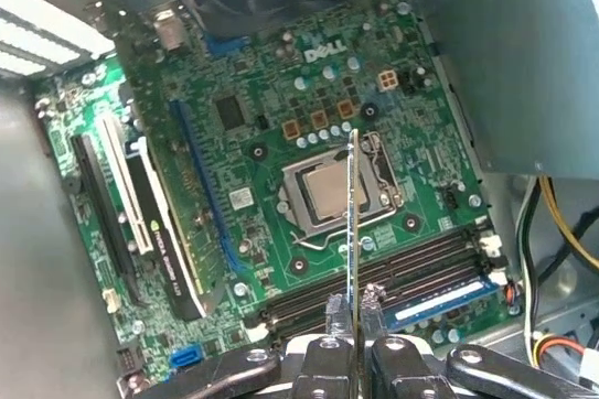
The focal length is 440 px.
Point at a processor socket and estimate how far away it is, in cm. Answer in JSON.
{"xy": [313, 191], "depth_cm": 27.0}
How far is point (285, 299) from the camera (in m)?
0.27
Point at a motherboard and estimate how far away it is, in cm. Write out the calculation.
Position in the image: (201, 150)
Endpoints: (74, 206), (464, 149)
Apparent span = √((464 − 74)² + (206 − 149)²) = 394 px
Actual span ≈ 24.7 cm
Depth = focal length × actual span ÷ apparent span = 440 × 24.7 ÷ 394 = 27.6 cm
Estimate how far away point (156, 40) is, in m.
0.27
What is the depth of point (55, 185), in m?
0.27
